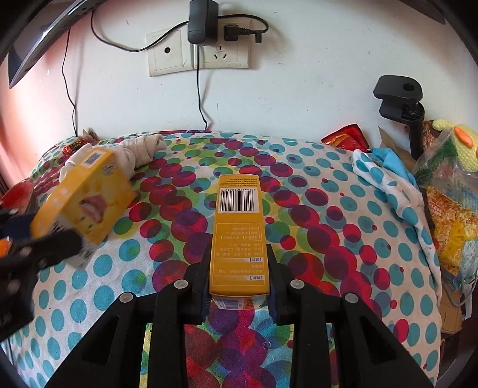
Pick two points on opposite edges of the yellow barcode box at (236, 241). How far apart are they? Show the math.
Physical size ≈ 2.7 cm
Edge pixels: (212, 241), (265, 241)
Size in the image = 265 − 212 = 53 px
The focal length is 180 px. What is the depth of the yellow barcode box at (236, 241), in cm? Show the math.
Distance from the camera = focal length × physical size / size in the image = 180 × 2.7 / 53 = 9.2 cm
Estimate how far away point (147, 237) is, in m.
0.154
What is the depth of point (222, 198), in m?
0.112
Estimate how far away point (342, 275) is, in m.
0.126
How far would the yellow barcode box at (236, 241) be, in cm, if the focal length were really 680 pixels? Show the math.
Distance from the camera = focal length × physical size / size in the image = 680 × 2.7 / 53 = 34.6 cm
